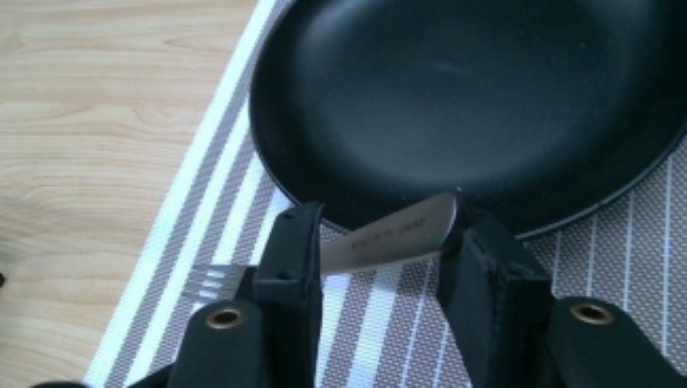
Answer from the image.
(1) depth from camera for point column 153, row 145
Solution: Roughly 11.7 in.
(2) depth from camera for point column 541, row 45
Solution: Roughly 9.0 in.
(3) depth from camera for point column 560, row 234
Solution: Roughly 7.6 in.
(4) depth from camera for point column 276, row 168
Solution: Roughly 8.8 in.
